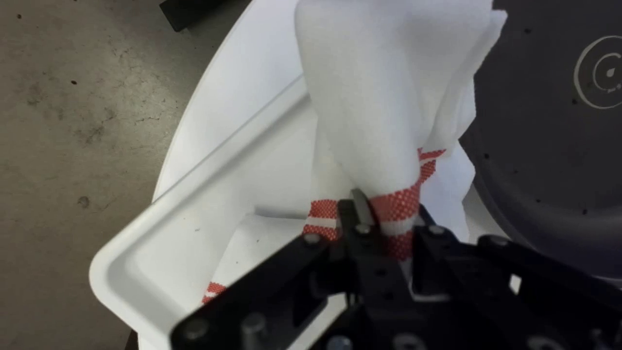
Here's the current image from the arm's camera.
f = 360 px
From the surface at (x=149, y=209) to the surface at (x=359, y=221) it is 0.187 meters.
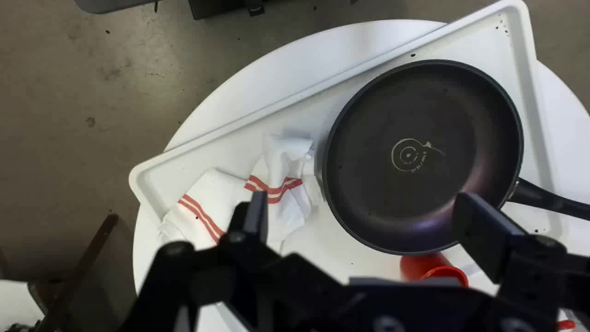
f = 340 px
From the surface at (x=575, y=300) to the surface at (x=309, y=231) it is 0.506 meters.
